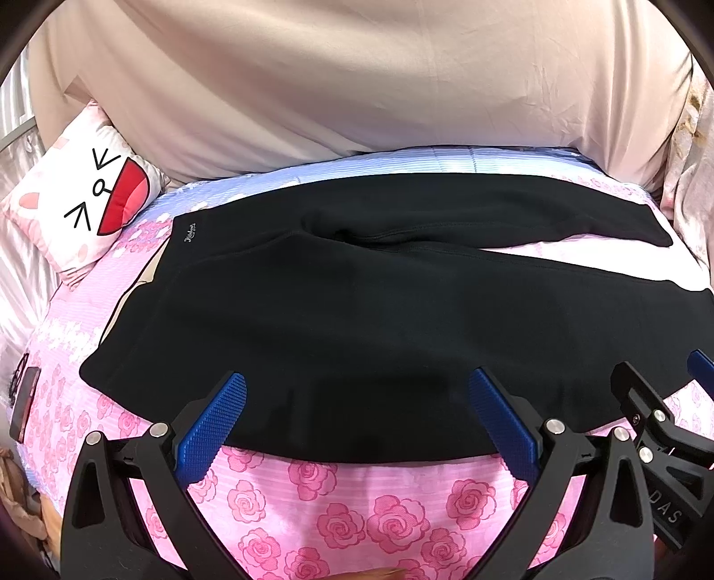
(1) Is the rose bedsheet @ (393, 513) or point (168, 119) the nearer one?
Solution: rose bedsheet @ (393, 513)
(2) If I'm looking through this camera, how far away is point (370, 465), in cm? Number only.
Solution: 15.0
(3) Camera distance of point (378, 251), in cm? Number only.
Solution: 26.5
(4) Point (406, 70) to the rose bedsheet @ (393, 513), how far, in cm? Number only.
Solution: 47.1
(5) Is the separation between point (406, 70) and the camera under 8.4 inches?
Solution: No.
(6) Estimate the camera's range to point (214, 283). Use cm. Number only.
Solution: 26.3
